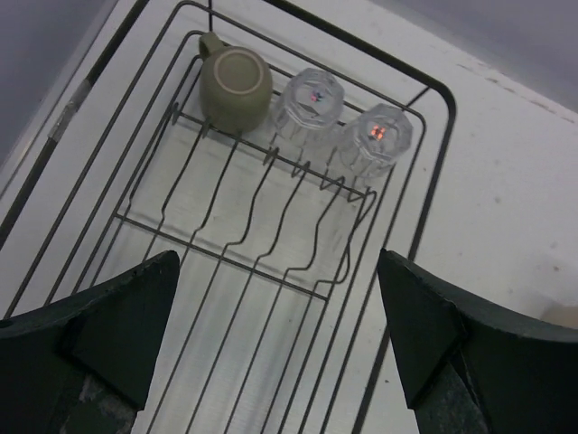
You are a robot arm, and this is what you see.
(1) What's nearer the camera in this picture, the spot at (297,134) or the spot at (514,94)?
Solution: The spot at (297,134).
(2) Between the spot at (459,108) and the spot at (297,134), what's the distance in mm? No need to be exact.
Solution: 232 millimeters.
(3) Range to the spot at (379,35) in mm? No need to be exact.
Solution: 406 millimeters.
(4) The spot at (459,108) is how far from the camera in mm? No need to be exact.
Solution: 412 millimeters.
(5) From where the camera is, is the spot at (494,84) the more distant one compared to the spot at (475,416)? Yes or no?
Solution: Yes.
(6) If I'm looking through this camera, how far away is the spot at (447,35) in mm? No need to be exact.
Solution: 426 millimeters.
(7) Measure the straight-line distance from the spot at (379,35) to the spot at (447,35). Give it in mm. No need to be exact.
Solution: 91 millimeters.
